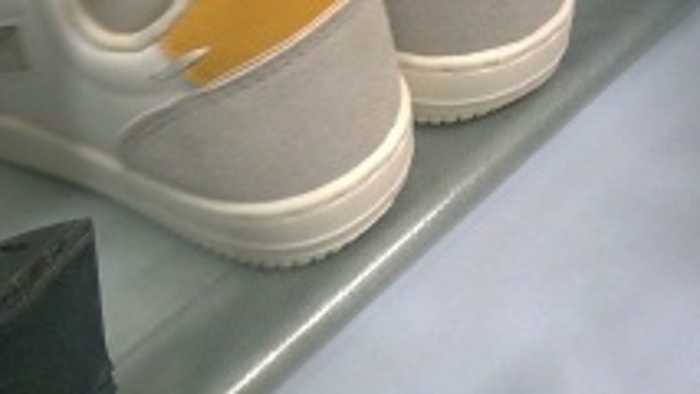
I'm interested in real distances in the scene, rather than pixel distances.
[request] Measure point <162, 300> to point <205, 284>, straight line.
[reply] 1.0 cm
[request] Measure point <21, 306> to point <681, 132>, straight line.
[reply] 16.6 cm
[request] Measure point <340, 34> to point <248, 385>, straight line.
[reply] 7.2 cm
